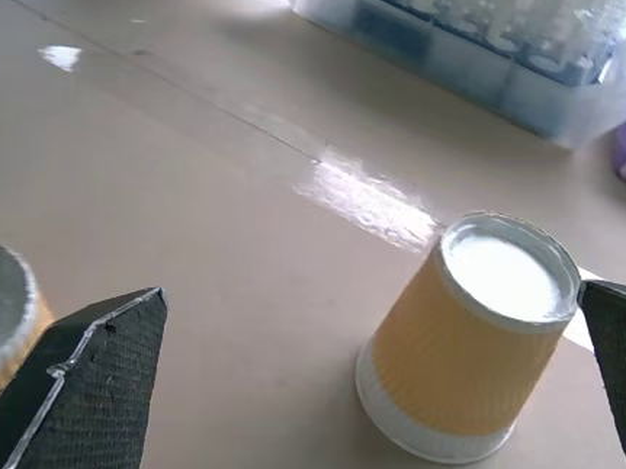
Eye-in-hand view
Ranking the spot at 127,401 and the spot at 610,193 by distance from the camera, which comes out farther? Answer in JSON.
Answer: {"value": "spot at 610,193"}
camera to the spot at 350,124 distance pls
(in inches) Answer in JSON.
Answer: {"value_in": 15.5}
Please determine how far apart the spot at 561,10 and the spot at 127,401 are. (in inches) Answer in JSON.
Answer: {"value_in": 15.6}
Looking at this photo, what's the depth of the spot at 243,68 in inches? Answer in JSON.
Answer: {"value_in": 16.5}
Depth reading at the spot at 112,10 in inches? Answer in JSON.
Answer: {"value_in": 17.5}
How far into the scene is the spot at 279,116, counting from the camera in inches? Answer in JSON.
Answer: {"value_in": 15.1}
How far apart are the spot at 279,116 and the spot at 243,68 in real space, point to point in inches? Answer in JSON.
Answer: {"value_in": 2.5}
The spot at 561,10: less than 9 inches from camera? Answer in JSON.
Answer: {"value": false}
